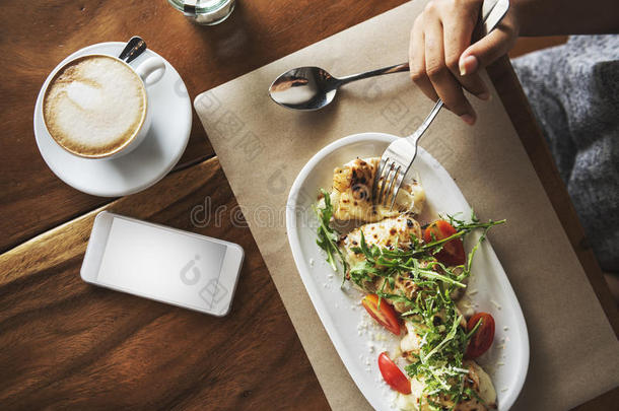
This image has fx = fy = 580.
The silver spoon at (317, 85) — how wide is it in reality?
A: 3.9 centimetres
B: 7.2 centimetres
A: 3.9 centimetres
Can you measure the white coffee cup at (102, 97) to the cherry tomato half at (449, 247)?
A: 11.0 centimetres
B: 19.0 centimetres
C: 32.6 centimetres
C: 32.6 centimetres
4 centimetres: is the cherry tomato half at (449, 247) wider than that?
A: No
B: Yes
A: No
